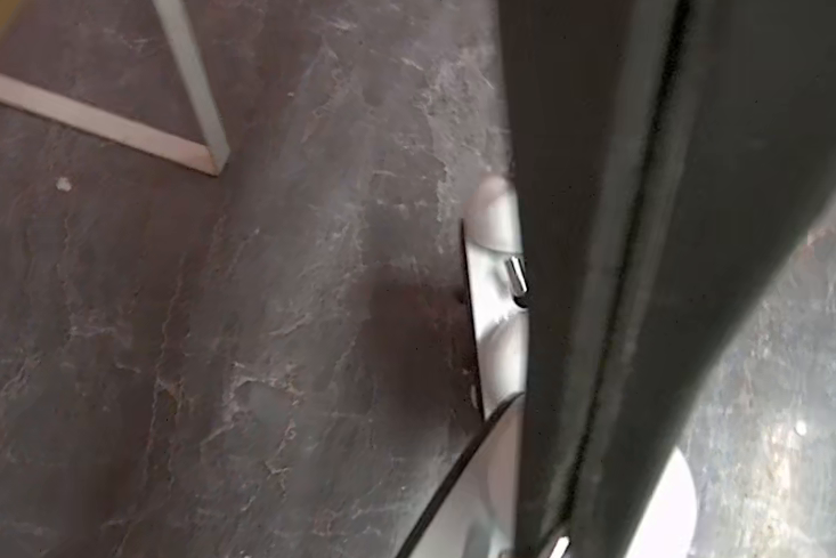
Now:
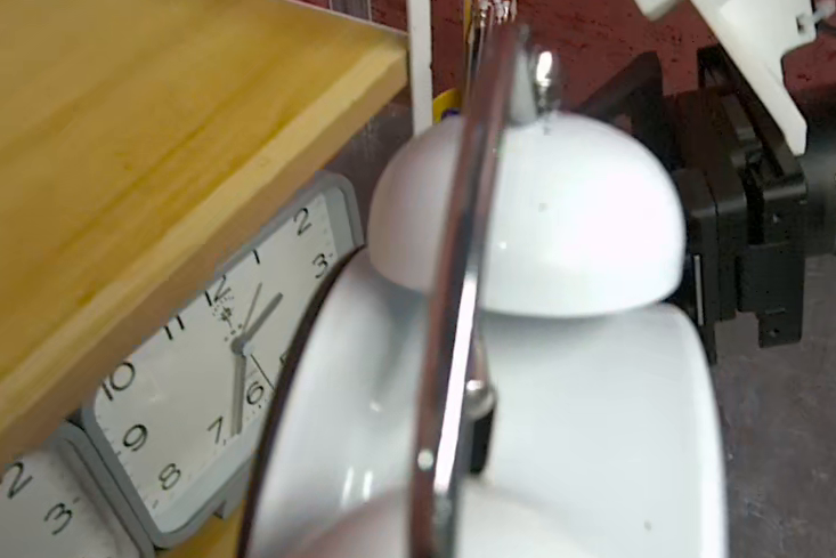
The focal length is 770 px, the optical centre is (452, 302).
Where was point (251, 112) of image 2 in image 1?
out of view
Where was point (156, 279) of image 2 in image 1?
out of view
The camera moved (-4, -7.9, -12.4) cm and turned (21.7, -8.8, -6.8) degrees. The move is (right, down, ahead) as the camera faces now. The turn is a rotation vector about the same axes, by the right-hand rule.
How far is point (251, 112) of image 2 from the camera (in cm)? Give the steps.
In image 1: out of view, so can't triangulate
Estimated depth ≈ 23.3 cm
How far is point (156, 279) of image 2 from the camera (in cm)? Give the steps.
In image 1: out of view, so can't triangulate
Estimated depth ≈ 18.6 cm
